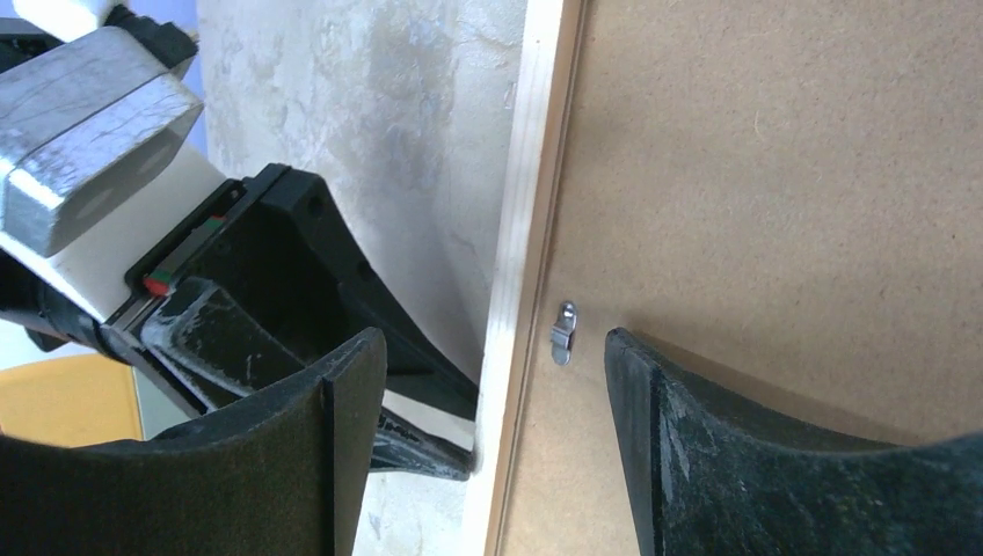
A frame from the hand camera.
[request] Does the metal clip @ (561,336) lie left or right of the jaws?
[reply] Right
